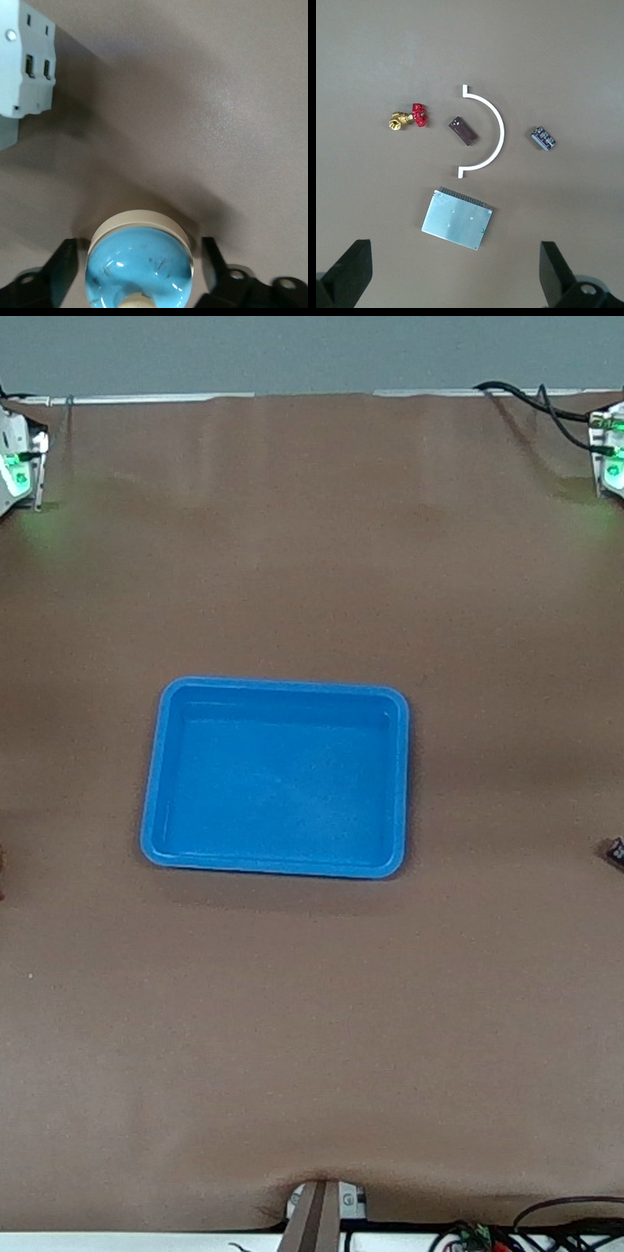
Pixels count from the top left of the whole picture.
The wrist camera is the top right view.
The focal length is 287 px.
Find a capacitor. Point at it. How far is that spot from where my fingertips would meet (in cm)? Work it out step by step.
Where the fingertips would meet: pixel (455, 256), depth ≈ 16.4 cm
Capacitor: pixel (463, 132), depth ≈ 60.0 cm
Ahead = object depth - fingertip depth = 60.0 - 16.4 = 43.6 cm
Right of the fingertips ≈ -1.1 cm
Down from the fingertips ≈ -9.6 cm
Total distance = √(ahead² + right² + down²) = √(43.6² + (-1.1)² + (-9.6)²) = 44.7 cm
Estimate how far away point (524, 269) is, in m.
0.662
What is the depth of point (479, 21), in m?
0.590
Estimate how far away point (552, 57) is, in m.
0.593
